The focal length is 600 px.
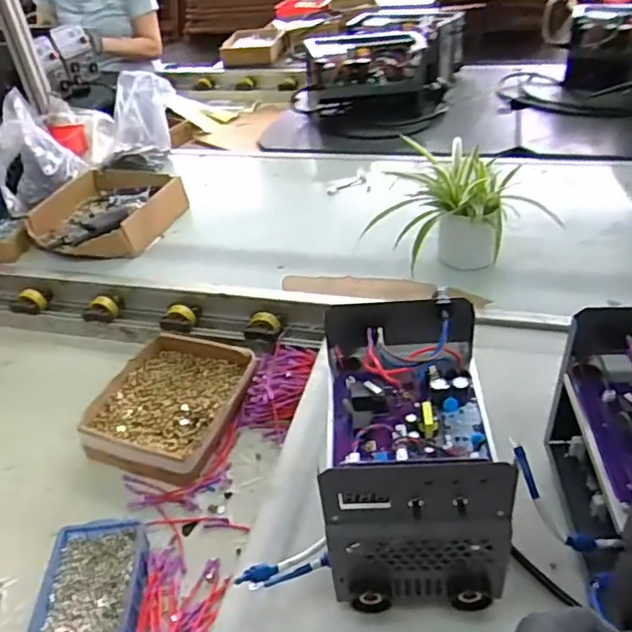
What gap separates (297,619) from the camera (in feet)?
1.80

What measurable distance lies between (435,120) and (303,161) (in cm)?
35.1

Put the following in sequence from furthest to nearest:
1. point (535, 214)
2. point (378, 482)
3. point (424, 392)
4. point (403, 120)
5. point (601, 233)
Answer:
point (403, 120) → point (601, 233) → point (535, 214) → point (424, 392) → point (378, 482)

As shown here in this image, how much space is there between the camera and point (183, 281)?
102.3cm

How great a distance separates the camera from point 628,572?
0.47 metres

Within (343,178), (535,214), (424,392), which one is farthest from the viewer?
(343,178)

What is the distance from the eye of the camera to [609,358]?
550 millimetres

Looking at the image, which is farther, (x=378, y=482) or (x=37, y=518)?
(x=37, y=518)

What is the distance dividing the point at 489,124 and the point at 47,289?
1.00m

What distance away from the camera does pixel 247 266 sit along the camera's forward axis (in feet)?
3.39

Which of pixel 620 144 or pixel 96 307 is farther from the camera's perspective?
pixel 620 144

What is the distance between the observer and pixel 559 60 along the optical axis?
1530mm

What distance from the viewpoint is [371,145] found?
133.3cm

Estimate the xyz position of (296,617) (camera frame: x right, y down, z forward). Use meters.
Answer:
(-0.018, 0.277, 0.549)

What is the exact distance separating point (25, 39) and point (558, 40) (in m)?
1.27

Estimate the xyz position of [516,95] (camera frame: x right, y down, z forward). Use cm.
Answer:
(50.4, -55.4, 150.0)

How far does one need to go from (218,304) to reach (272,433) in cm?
25.7

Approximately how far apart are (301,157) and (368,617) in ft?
3.38

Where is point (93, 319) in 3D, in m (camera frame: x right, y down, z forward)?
(-0.376, 0.006, 1.008)

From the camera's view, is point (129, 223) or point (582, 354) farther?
point (129, 223)

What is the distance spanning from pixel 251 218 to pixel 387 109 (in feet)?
1.65

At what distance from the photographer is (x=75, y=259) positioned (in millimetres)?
1075

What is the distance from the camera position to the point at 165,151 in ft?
4.49
